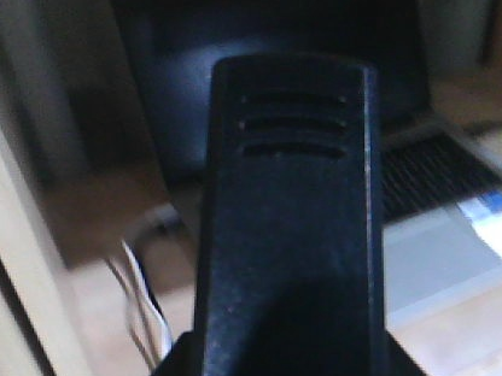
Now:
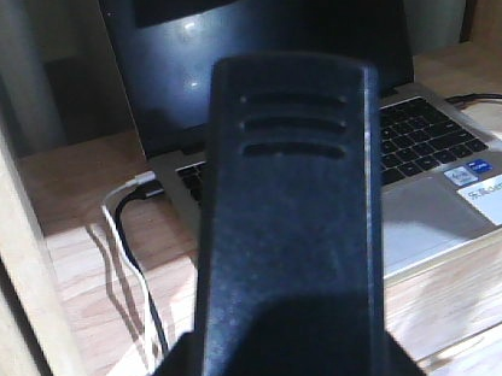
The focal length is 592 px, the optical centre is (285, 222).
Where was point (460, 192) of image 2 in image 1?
[473, 225]
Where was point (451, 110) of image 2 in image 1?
[467, 138]
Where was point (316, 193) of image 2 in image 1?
moved
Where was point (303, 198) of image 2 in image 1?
moved
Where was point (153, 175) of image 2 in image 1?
[172, 206]
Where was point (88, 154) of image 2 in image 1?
[110, 185]
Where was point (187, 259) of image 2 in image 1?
hidden
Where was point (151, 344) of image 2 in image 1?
out of view
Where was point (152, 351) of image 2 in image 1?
out of view
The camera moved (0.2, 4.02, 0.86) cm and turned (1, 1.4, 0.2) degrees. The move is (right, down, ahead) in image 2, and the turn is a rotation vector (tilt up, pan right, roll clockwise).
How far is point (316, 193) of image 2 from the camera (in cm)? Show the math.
Match in image 1: it moved, so can't triangulate
Estimated depth ≈ 10.1 cm
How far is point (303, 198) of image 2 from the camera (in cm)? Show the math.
Match in image 1: it moved, so can't triangulate
Estimated depth ≈ 10.1 cm
